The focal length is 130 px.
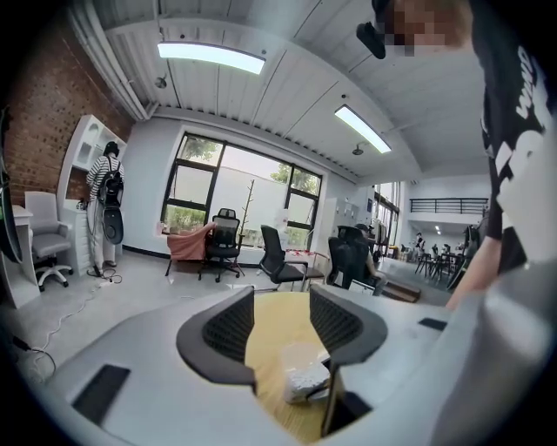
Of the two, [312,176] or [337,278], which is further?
[312,176]

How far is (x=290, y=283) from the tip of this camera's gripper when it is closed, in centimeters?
229.4

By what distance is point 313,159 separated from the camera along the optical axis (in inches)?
119.03

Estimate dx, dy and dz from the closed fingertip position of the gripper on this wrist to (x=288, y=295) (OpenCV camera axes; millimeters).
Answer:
(27, 276, 425)

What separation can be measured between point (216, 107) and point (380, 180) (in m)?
4.25

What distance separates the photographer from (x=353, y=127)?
149.1 cm

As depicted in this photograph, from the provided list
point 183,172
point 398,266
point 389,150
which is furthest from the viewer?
point 398,266

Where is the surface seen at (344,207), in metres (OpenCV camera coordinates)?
(1.586, -0.344, 3.069)

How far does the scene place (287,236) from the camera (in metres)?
2.52

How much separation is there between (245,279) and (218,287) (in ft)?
1.71

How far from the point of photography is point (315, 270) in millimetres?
1913

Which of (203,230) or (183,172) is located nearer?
(203,230)

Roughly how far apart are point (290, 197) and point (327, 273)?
6.952ft

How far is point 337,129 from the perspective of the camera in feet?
6.68

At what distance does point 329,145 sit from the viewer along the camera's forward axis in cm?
257.9

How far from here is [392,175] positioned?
262.9cm

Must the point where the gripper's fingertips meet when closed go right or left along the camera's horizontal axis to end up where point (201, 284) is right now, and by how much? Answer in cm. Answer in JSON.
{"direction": "left", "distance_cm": 113.1}

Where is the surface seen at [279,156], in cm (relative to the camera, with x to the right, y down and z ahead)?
(-1.8, -158.1, 298.1)

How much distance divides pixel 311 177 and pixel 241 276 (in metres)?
3.02

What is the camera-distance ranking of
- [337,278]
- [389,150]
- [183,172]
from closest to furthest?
[337,278], [389,150], [183,172]

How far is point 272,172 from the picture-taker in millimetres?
3075

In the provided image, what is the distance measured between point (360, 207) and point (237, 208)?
3798 millimetres

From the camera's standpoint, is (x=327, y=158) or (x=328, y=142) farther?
(x=327, y=158)

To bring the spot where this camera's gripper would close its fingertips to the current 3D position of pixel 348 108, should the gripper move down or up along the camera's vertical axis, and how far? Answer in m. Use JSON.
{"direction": "up", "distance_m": 1.449}

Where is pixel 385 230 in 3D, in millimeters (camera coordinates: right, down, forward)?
(4031, 341, 4222)

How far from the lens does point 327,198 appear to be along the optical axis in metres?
3.38

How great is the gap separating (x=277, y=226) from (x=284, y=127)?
202.2cm
